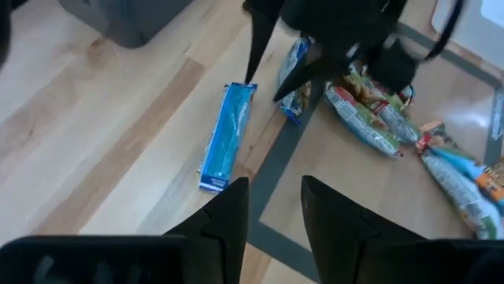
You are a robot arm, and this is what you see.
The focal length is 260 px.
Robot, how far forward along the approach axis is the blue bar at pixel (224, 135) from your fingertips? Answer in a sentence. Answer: In the gripper's forward direction, the gap from the tips to the blue bar at pixel (224, 135) measures 16.5 centimeters.
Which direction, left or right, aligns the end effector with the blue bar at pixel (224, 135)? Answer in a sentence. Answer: From the hand's current position, the blue bar at pixel (224, 135) is to the left.
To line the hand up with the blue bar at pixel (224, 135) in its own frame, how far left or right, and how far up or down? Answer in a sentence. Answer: The in-plane displacement from the gripper axis to the blue bar at pixel (224, 135) amounts to 4.2 centimeters to the left and 2.9 centimeters down.
